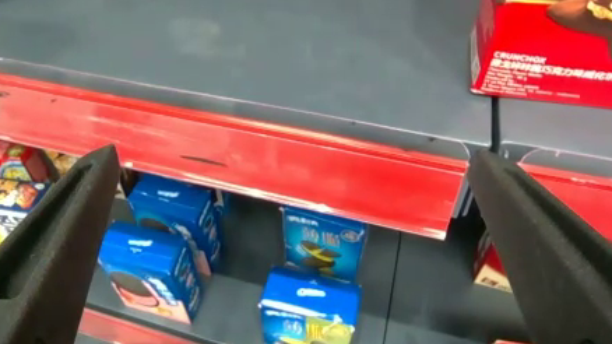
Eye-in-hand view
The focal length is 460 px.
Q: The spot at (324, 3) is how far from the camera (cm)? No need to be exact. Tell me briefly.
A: The spot at (324, 3) appears at a camera distance of 29 centimetres.
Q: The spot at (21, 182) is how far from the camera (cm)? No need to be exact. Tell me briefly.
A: The spot at (21, 182) appears at a camera distance of 53 centimetres.
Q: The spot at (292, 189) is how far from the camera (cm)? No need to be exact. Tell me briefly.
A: The spot at (292, 189) appears at a camera distance of 24 centimetres.
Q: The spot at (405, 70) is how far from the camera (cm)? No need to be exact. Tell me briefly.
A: The spot at (405, 70) appears at a camera distance of 25 centimetres.
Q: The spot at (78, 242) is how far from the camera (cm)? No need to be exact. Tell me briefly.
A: The spot at (78, 242) appears at a camera distance of 9 centimetres.
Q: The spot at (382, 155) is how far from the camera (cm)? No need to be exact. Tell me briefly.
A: The spot at (382, 155) appears at a camera distance of 22 centimetres.
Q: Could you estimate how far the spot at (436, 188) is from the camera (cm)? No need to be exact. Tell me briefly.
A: The estimated depth of the spot at (436, 188) from the camera is 22 centimetres.
